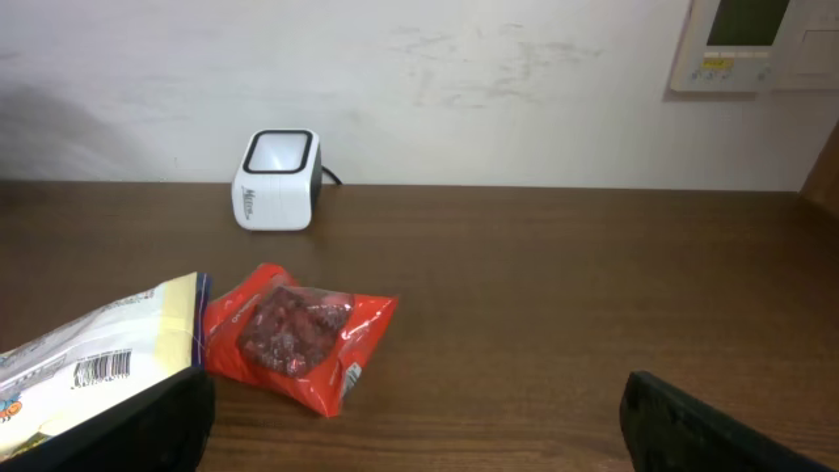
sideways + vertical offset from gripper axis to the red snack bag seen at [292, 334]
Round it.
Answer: Left by 9 cm, down by 11 cm
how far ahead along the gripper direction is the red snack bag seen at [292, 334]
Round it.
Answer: Roughly 17 cm
